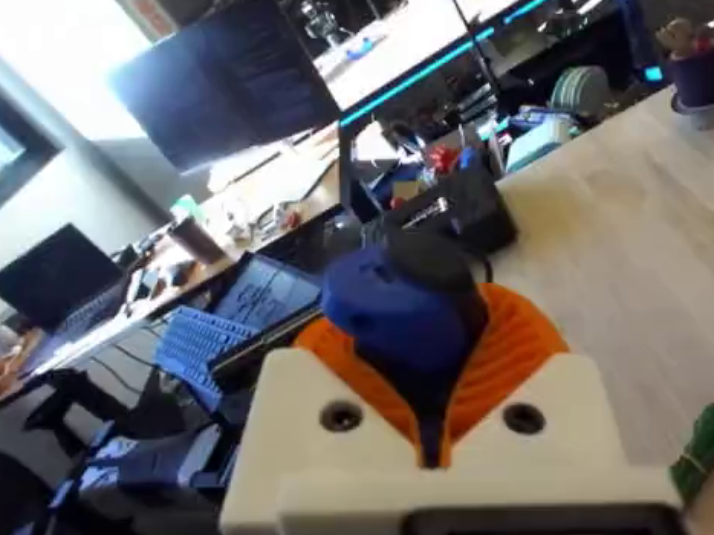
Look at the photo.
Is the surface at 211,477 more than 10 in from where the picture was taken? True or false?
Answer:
true
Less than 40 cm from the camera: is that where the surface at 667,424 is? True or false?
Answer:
false
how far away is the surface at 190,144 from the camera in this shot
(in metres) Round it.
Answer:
1.81 m
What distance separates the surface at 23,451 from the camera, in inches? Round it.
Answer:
94 in
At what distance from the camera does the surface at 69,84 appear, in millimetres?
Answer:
3428 mm
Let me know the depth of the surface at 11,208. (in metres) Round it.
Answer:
3.04 m
